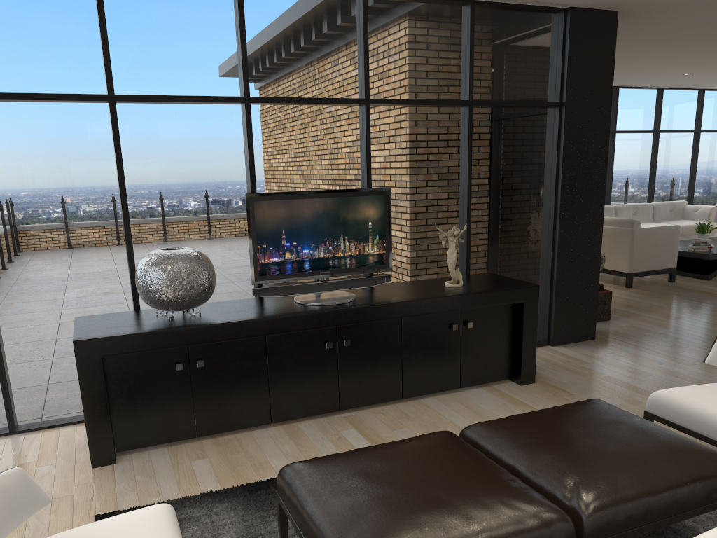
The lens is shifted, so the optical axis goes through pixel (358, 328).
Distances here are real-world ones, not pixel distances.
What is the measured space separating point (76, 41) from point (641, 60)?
658 centimetres

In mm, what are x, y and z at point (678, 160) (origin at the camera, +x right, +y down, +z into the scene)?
(5687, -2979, 10997)

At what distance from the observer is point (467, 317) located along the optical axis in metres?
4.31

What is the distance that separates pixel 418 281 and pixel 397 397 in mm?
926

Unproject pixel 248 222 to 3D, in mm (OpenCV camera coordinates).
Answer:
(-674, -647, 3779)

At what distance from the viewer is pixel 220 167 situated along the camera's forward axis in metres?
4.11

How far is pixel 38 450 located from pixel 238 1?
3.02 metres

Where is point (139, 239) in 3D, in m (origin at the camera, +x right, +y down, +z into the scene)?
(-1.42, -0.58, 4.01)

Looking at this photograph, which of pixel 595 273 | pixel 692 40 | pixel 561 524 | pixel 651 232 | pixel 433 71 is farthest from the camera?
pixel 651 232

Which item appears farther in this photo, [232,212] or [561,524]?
[232,212]

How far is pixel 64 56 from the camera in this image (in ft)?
11.9

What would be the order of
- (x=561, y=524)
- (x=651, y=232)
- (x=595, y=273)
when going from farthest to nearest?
(x=651, y=232) > (x=595, y=273) > (x=561, y=524)

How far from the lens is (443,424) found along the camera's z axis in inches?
154

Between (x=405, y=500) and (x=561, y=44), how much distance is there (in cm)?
421

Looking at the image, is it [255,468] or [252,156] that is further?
[252,156]

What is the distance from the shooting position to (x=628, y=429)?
2.61 metres

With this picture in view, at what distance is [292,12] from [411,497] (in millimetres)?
3356

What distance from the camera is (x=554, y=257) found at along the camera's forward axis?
17.4 ft

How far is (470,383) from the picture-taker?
4453 mm

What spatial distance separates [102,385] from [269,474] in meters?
1.03

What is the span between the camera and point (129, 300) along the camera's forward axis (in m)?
4.07

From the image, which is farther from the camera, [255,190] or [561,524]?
[255,190]

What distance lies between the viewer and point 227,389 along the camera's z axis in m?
3.74
